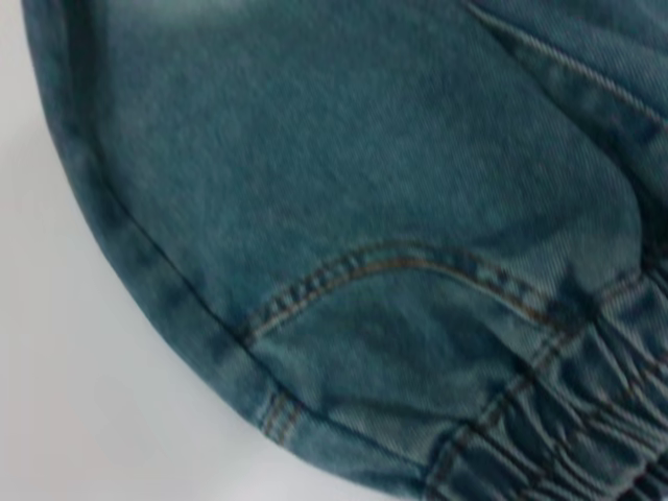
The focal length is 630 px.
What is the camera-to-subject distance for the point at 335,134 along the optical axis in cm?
24.5

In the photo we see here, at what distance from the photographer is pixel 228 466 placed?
22.6 centimetres

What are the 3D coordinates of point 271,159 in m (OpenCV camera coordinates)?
(-0.027, -0.036, 0.248)

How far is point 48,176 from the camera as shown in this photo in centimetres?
28.0

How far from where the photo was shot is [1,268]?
0.894 ft

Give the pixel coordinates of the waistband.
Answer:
[563,429]

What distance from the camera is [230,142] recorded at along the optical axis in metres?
0.253

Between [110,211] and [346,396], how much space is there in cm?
12.8

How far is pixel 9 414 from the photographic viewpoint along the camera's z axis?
0.251 metres

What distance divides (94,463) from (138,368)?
0.122 feet

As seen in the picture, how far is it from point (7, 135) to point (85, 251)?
0.074 meters

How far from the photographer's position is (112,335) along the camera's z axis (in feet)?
0.825

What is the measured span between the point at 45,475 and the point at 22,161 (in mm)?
136

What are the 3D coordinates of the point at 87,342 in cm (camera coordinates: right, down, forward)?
(-10.1, 3.6, 25.3)

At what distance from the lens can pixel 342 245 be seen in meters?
0.235
